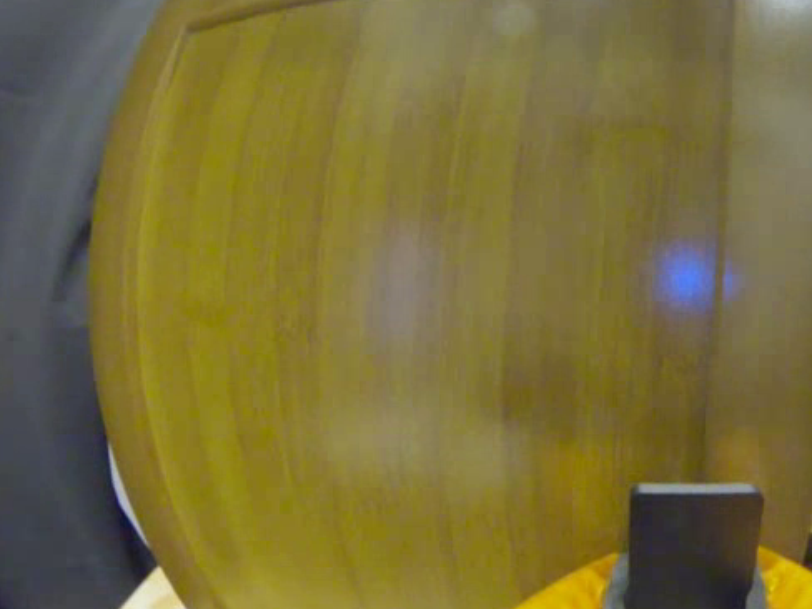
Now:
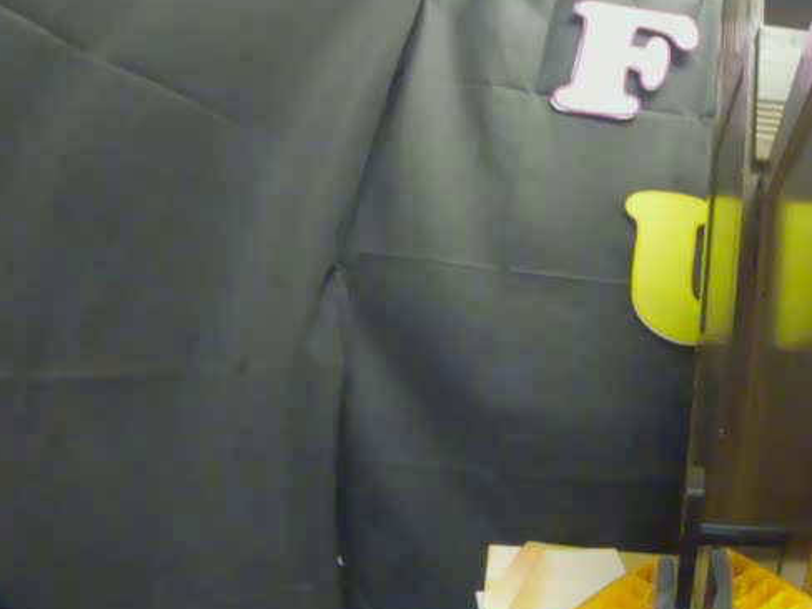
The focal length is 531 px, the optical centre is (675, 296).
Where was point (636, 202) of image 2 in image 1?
hidden
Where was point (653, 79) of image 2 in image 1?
out of view
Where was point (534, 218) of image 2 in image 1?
hidden
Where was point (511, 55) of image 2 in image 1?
out of view
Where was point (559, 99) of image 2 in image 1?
hidden
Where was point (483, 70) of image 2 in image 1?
out of view
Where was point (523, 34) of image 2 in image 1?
out of view
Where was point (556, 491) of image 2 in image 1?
hidden
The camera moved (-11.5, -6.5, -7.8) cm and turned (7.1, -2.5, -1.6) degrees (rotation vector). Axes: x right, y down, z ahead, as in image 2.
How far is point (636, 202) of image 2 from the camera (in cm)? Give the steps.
In image 1: hidden, so can't triangulate
Depth by eye: about 56.1 cm
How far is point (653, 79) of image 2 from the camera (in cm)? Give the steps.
In image 1: out of view, so can't triangulate
Depth by eye: about 58.4 cm
